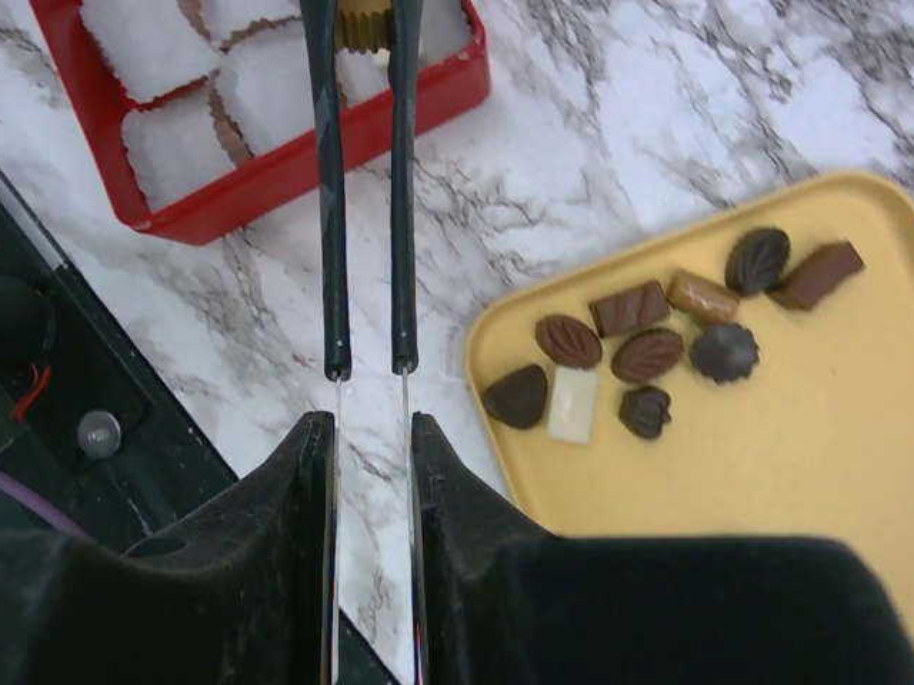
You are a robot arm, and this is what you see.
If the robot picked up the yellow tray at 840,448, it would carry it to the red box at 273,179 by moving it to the left in the frame.
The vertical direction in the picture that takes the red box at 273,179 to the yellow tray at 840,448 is down.
